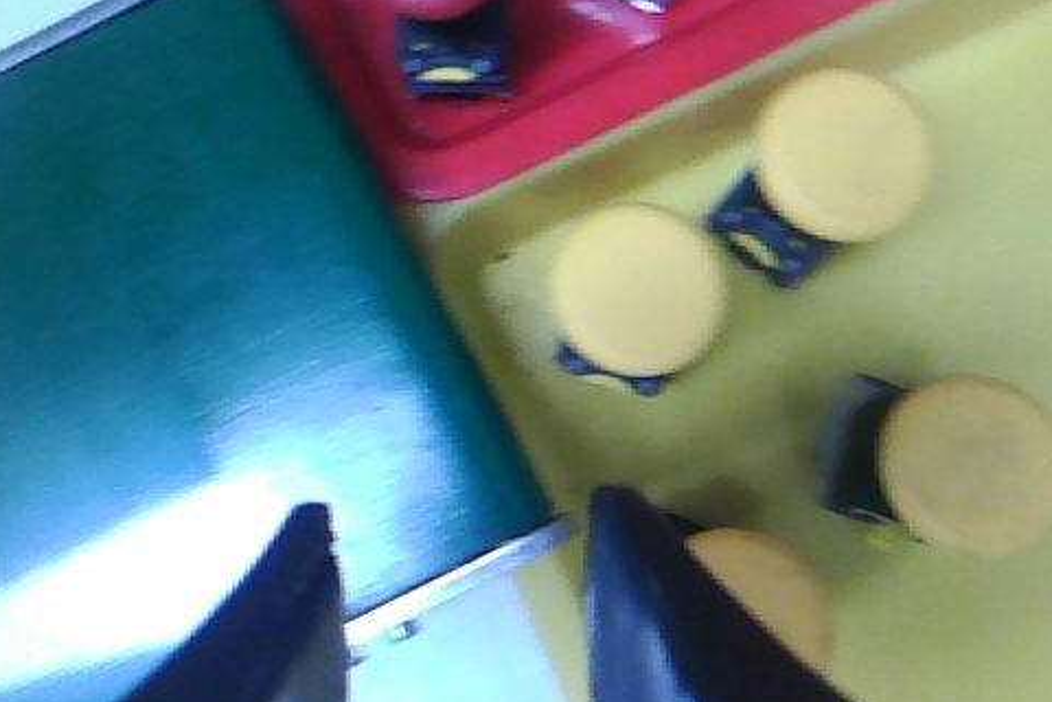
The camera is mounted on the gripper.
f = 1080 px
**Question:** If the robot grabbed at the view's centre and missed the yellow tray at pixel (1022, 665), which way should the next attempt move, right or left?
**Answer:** Right.

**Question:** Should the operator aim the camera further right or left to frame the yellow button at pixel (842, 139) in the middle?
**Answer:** Right.

